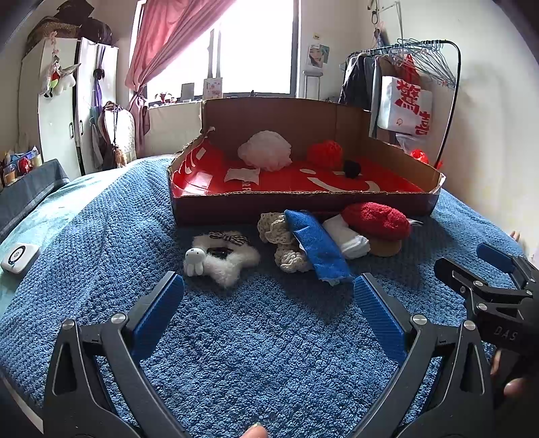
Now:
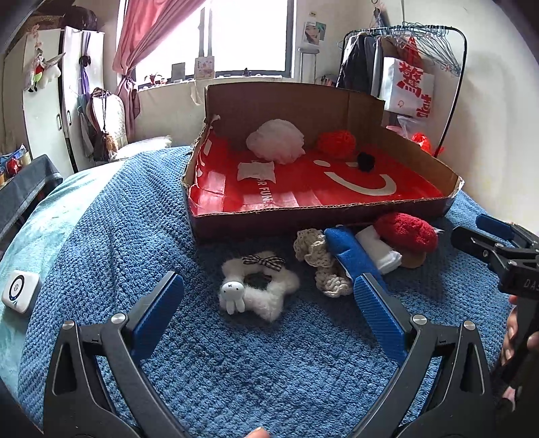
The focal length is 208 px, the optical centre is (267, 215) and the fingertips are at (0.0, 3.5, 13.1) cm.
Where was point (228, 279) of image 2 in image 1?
[193, 247]
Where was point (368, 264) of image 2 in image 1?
[328, 243]
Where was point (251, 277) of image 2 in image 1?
[215, 250]
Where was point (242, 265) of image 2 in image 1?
[208, 239]
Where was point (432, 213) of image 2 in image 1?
[413, 210]
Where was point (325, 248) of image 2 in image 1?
[285, 227]
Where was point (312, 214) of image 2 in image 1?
[277, 199]
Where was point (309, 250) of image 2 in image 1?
[269, 228]
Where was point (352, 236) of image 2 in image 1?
[314, 218]
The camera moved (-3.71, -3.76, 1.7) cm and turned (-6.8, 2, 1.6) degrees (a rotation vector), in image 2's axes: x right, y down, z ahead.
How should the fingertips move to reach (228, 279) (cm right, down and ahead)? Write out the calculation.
In image 1: (193, 247)
Lens distortion: small
Corrected for the turn = (193, 247) rotated by (6.8, -2, -1.6) degrees = (186, 224)
Shift in y = 224 − 279 = -55 px
Pixels from centre = 224 − 215 = 9 px
Depth = (focal length × move down − pixels from centre × move ahead) ÷ shift = (208 × (-3.76) − 9 × 1.7) ÷ (-55) = (-782.08 − 15.3) ÷ (-55) = -797.38 ÷ (-55) = 14.5 cm
Right of the camera ≈ -2.8 cm
Down from the camera ≈ 4.7 cm
Offset = (right, down, depth) − fingertips = (-2.8, 4.7, 14.5) − (0.0, 3.5, 13.1) = (-2.8, 1.2, 1.4) cm
Between the fingers? maybe
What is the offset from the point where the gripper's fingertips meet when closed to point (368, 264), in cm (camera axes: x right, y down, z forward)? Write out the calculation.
In image 1: (328, 243)
Lens distortion: too large to triangulate
Depth by eye ≈ 14.8 cm
Right of the camera ≈ 7.9 cm
Down from the camera ≈ 3.9 cm
Offset = (right, down, depth) − fingertips = (7.9, 3.9, 14.8) − (0.0, 3.5, 13.1) = (7.9, 0.4, 1.7) cm
Between the fingers? no
